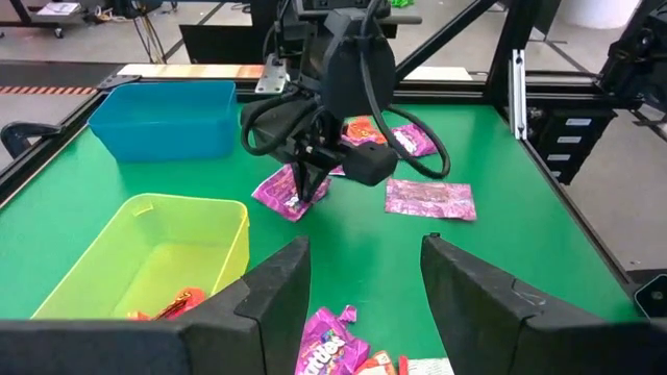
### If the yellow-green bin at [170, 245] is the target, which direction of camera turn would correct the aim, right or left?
left

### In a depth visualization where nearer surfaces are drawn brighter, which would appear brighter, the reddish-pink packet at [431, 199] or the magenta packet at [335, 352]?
the magenta packet

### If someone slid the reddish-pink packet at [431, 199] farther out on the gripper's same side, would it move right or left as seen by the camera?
right

